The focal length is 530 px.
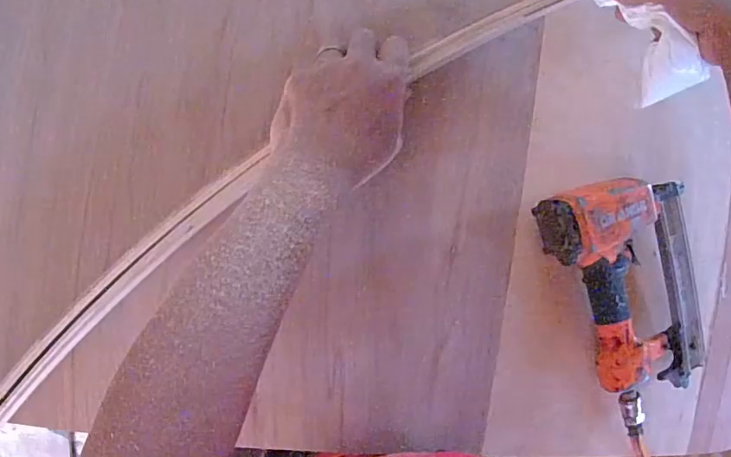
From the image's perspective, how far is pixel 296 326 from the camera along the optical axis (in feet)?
1.439

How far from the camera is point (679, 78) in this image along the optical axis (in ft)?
1.368

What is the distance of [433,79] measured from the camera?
46.0 cm

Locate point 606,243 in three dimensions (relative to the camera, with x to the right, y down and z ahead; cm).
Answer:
(20.2, 0.6, 42.1)

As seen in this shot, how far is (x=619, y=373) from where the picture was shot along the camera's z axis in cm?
43.9

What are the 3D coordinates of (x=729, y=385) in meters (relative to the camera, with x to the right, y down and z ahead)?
(0.440, 0.171, 0.515)

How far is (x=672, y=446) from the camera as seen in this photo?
497mm

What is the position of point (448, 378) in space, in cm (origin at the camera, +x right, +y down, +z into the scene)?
(7.3, 13.2, 45.6)

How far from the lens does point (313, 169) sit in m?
0.345

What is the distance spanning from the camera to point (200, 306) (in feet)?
0.908

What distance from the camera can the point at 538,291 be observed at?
0.471 m

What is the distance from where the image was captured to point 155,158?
1.385ft

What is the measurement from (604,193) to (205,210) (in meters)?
0.322
